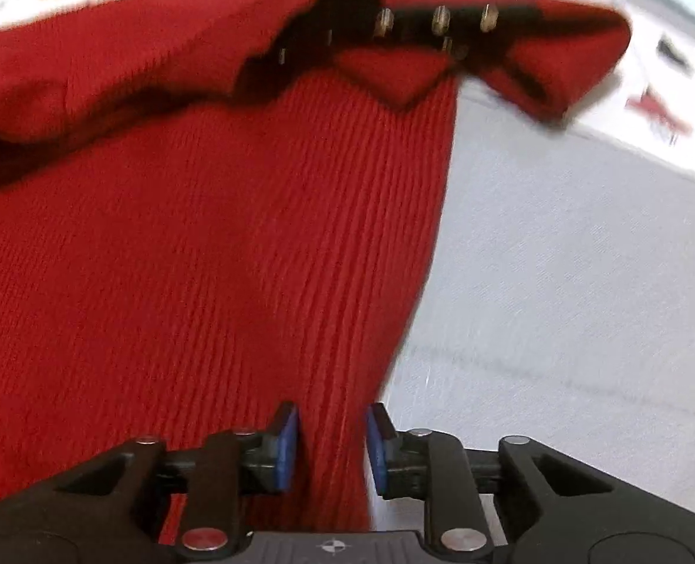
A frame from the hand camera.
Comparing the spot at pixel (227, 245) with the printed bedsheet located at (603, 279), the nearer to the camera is the spot at pixel (227, 245).
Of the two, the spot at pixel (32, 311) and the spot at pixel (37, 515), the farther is the spot at pixel (32, 311).
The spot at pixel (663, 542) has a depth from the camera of 4.5 centimetres.
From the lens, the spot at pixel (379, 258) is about 20.8 centimetres away.
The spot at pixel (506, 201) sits 24.4 centimetres from the camera.
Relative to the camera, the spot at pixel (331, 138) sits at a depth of 24.2 centimetres.
